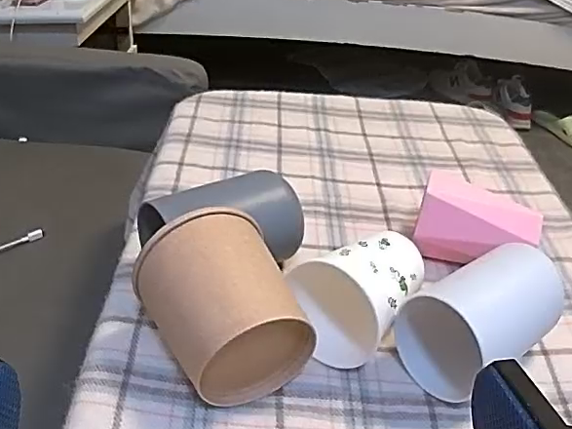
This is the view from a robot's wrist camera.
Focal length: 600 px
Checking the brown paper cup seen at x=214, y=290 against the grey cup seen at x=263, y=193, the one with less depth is the brown paper cup.
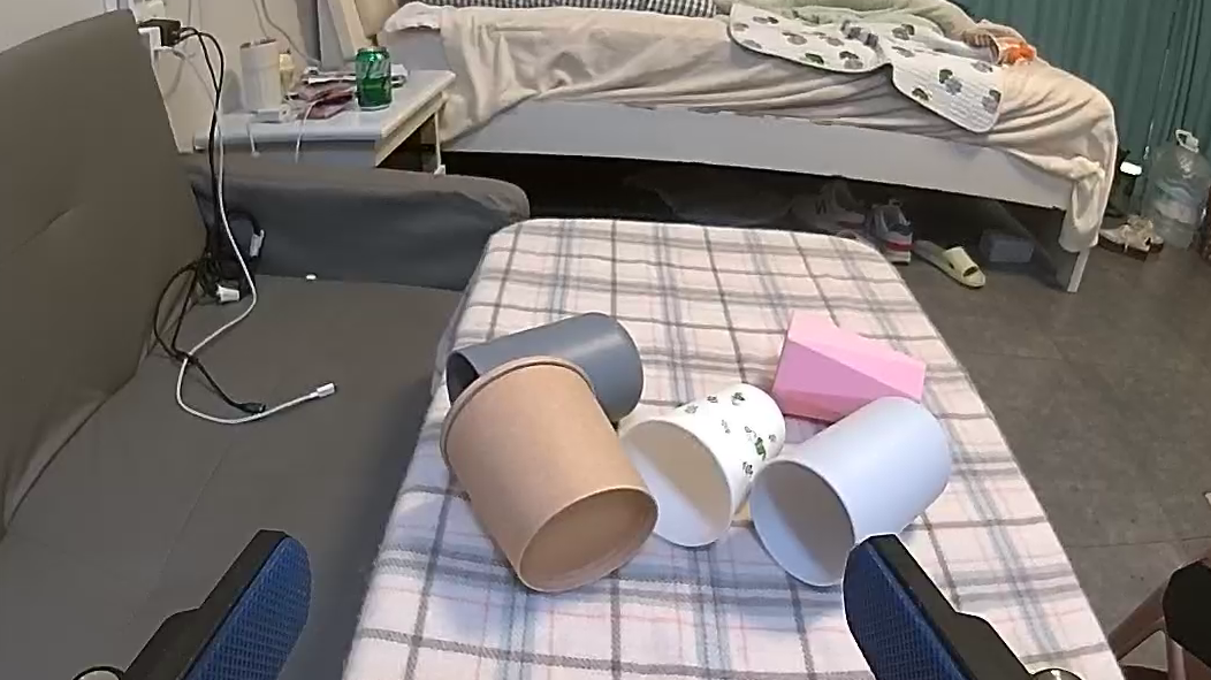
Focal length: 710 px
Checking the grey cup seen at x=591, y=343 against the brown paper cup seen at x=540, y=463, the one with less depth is the brown paper cup.
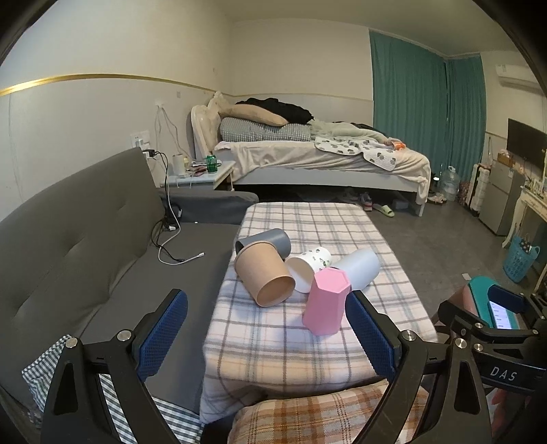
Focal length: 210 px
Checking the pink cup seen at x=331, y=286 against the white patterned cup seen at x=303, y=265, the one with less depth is the pink cup.
